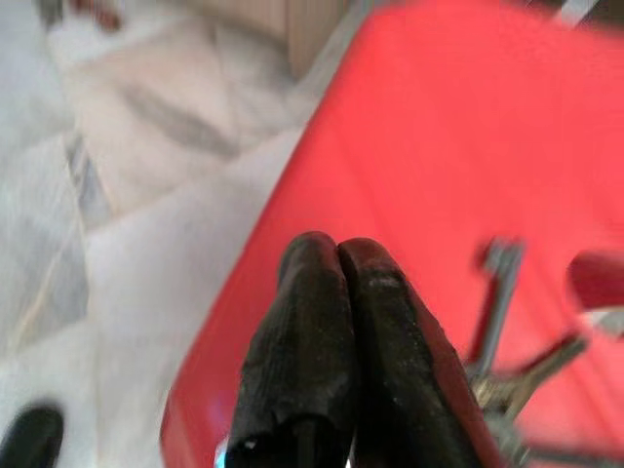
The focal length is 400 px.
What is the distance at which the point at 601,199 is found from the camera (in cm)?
15.6

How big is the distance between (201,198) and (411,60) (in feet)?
1.665

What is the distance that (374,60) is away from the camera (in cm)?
17.9

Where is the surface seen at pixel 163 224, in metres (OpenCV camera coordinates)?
(-0.236, -0.003, 0.615)

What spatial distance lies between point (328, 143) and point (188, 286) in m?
0.479

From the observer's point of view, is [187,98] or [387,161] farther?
[187,98]

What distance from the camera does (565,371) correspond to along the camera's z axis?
0.444 feet

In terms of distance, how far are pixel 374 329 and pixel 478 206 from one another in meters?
0.111

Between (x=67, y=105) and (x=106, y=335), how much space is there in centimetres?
42.6

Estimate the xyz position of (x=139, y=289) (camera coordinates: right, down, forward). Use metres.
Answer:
(-0.258, 0.093, 0.580)

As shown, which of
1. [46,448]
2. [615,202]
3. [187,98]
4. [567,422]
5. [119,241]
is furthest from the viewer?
[187,98]

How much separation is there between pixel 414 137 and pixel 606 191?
3.15 inches

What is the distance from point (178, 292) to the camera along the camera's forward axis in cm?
58.0

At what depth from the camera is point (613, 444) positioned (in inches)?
5.07

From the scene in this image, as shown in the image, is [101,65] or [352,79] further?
[101,65]

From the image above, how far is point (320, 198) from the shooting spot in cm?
15.4

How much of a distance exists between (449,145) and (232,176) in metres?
0.522

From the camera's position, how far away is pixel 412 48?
0.181 m

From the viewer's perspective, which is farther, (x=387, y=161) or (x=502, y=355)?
(x=387, y=161)

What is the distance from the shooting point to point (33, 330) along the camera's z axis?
0.549 m

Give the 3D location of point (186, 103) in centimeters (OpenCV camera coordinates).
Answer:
(-22.7, -22.0, 70.3)

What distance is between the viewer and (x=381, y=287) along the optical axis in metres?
0.068

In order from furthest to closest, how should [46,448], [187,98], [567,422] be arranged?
[187,98], [46,448], [567,422]
